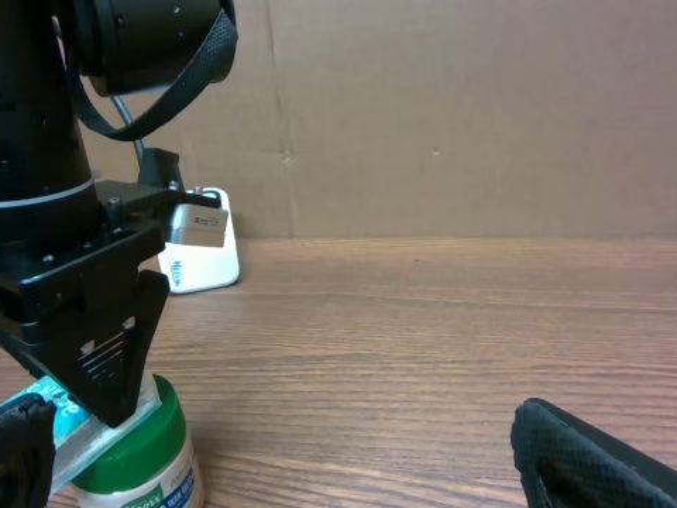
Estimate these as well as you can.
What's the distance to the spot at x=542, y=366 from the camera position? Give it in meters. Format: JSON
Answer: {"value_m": 0.38}
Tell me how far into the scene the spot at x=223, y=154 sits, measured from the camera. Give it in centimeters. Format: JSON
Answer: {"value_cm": 62}
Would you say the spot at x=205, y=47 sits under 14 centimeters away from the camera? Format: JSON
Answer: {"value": false}
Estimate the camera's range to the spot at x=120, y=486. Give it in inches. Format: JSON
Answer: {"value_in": 8}
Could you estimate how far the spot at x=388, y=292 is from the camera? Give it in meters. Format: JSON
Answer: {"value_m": 0.50}
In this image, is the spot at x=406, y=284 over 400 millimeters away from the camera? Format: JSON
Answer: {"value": true}
